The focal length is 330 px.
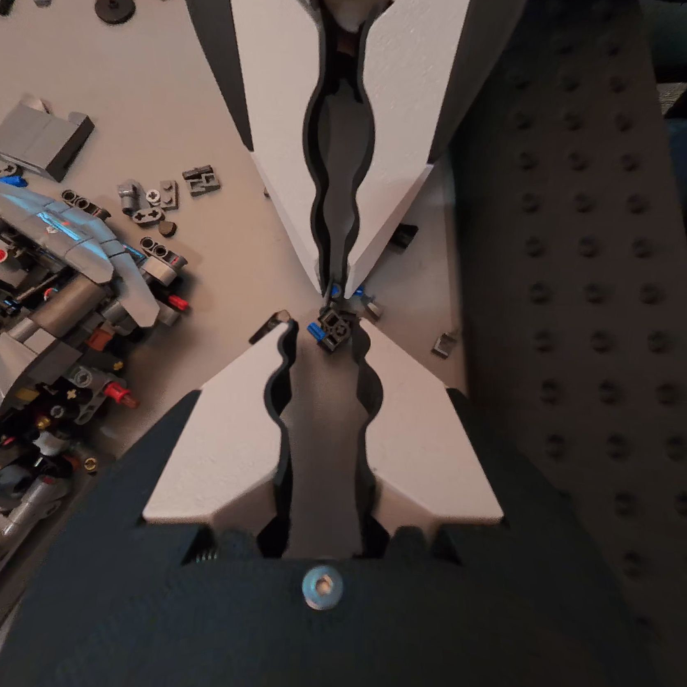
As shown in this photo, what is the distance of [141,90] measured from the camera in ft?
0.64

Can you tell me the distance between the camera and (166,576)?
0.155 ft

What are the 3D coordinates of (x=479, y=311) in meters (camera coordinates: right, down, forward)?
(0.062, -0.014, 0.159)

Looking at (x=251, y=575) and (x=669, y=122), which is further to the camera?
(x=669, y=122)

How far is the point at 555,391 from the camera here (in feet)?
0.47

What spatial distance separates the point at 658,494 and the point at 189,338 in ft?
0.70

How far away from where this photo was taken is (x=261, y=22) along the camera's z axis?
9.6 centimetres

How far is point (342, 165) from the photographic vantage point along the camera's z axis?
0.19 meters

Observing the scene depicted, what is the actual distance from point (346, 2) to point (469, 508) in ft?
0.49

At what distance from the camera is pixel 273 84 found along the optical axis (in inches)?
4.09

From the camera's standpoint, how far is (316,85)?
0.10 meters

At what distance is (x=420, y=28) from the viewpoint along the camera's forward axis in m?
0.09

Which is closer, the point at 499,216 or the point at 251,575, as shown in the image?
the point at 251,575

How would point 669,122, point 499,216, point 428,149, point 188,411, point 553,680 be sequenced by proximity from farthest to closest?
point 669,122
point 499,216
point 428,149
point 188,411
point 553,680

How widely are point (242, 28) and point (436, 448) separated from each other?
126 mm

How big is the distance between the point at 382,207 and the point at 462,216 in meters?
0.07

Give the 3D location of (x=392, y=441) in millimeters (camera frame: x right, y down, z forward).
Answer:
(11, 23, 78)

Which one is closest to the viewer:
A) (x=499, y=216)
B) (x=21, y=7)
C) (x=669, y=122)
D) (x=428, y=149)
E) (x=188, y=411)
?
(x=188, y=411)

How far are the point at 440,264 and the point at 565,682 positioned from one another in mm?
160

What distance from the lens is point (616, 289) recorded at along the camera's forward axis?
15.3 centimetres

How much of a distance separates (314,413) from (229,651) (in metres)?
0.12

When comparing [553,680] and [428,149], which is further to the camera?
[428,149]

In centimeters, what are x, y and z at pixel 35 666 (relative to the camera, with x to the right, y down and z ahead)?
(-4.2, 4.4, 4.1)
